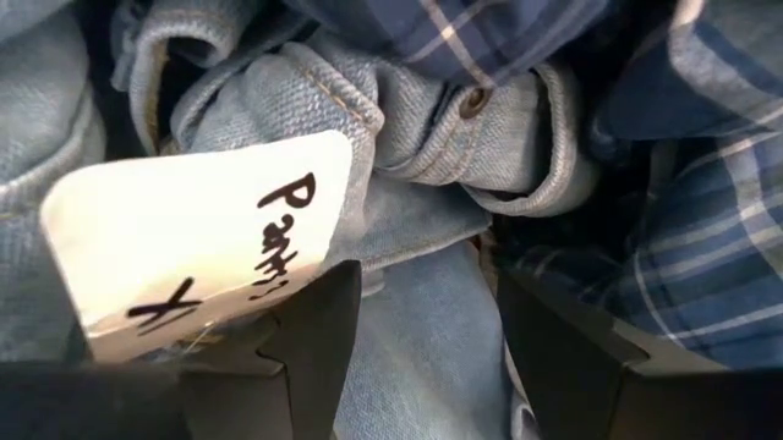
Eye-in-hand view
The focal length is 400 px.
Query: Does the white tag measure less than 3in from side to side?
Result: yes
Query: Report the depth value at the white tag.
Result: It's about 2.2in away.
